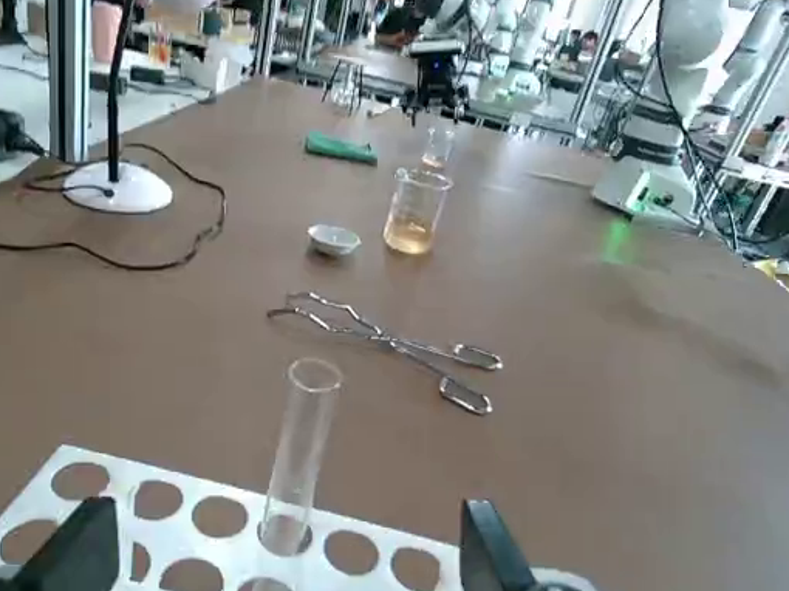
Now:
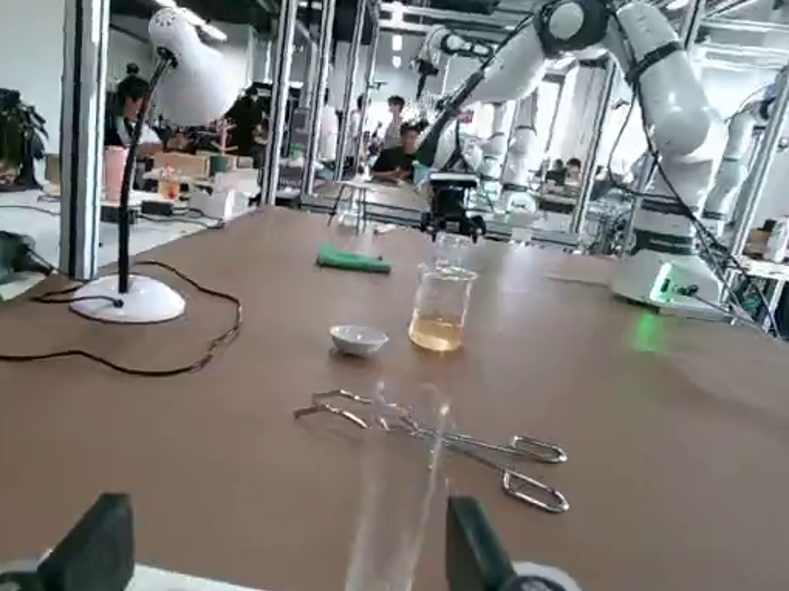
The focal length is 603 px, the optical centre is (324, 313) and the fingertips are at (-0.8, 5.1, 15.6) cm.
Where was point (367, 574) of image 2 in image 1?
[286, 471]
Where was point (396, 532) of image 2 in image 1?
[310, 438]
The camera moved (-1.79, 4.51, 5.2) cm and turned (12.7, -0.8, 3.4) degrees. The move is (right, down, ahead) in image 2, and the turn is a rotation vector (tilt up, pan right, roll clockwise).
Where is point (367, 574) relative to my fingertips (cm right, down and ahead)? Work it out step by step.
In image 1: (286, 471)
Lens distortion: small
With the camera's turn undone = (286, 471) rotated by (-12.7, 0.8, -3.4) degrees = (306, 627)
Shift in x = 306 - 367 = -61 px
Pixels from centre = 306 - 324 = -18 px
Depth = (focal length * move right - pixels from centre * move ahead) / shift = (603 * (-1.79) - (-18) * 5.2) / (-61) = (-1079.37 - (-93.6)) / (-61) = -985.77 / (-61) = 16.2 cm
Right of the camera = (x - centre x) * depth / focal length = (367 - 324) * 16.2 / 603 = 1.2 cm
Down from the camera = (y - centre y) * depth / focal length = (574 - 313) * 16.2 / 603 = 7.0 cm
From the fingertips = (right, down, depth) - fingertips = (1.2, 7.0, 16.2) - (-0.8, 5.1, 15.6) = (2.0, 1.9, 0.6) cm
Between the fingers? no
